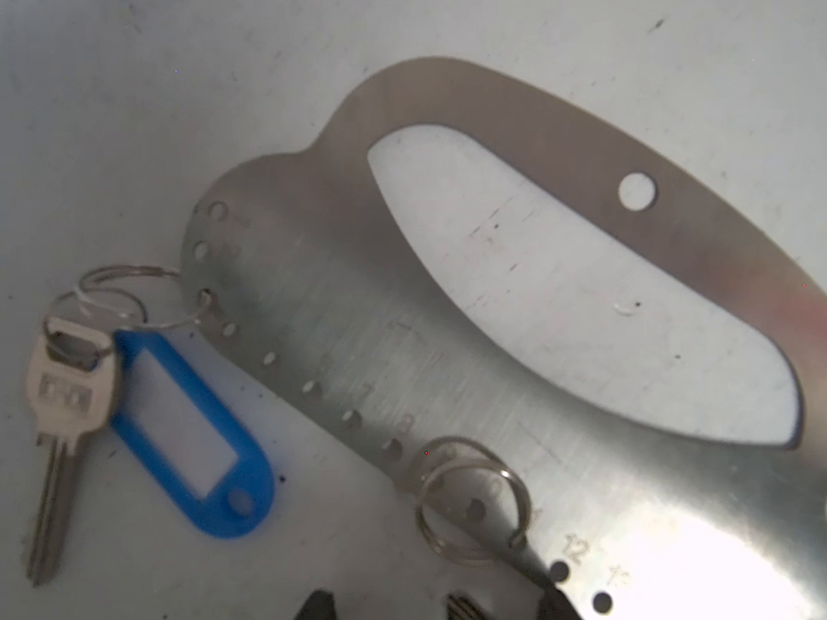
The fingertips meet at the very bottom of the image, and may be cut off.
Estimate the vertical offset, in the gripper frame, from the end-effector axis to the blue-tagged key.
Options: 2.7 centimetres down | 2.7 centimetres up
2.7 centimetres up
Is the blue-tagged key on the gripper's right or left side?
Options: left | right
left
How much reach is still needed along the approach axis to get level with the blue-tagged key?
Options: 1.2 centimetres | 2.2 centimetres | 8.0 centimetres | 4.2 centimetres
2.2 centimetres
